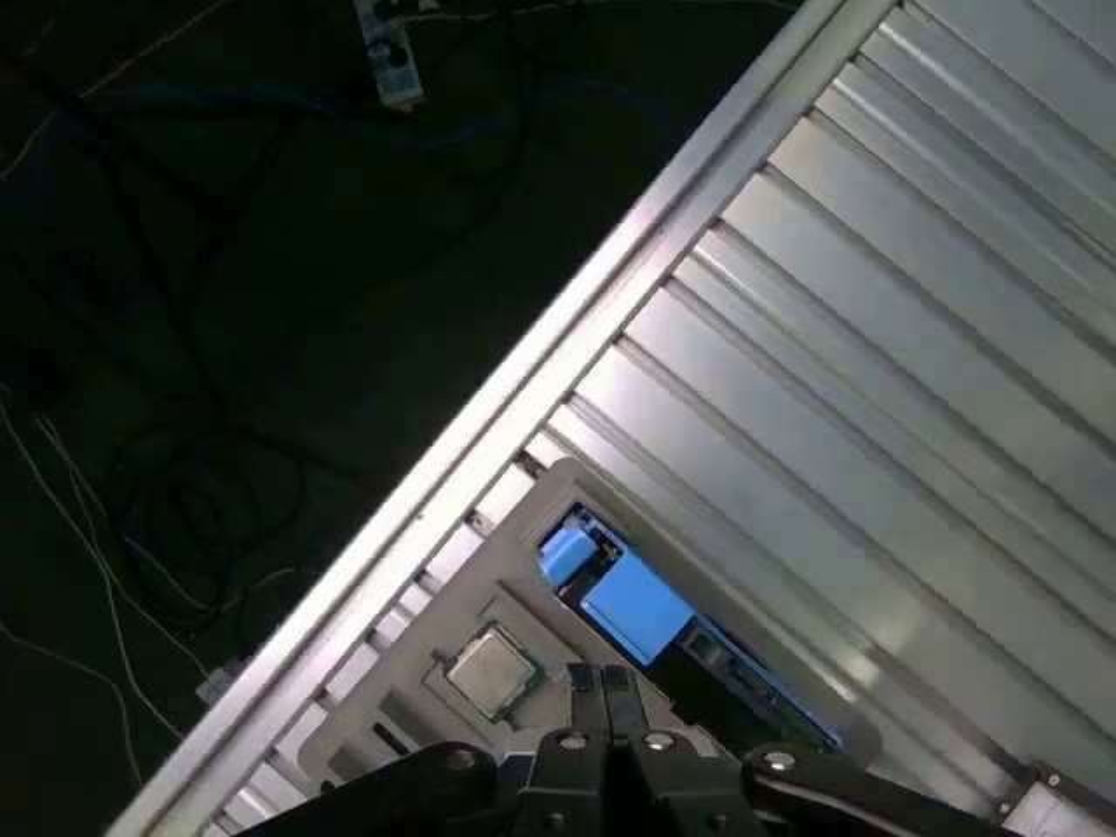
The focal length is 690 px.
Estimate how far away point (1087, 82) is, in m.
0.365
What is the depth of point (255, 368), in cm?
120.0
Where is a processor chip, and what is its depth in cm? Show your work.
Location: (490, 672)
Edges: (466, 646), (517, 698)
Size in pixels = sqrt((517 - 466)^2 + (698 - 646)^2) = 73 px
Actual size ≈ 3.5 cm
Depth = focal length * actual size / size in pixels = 690 * 3.5 / 73 = 33.1 cm
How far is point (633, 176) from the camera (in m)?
1.213
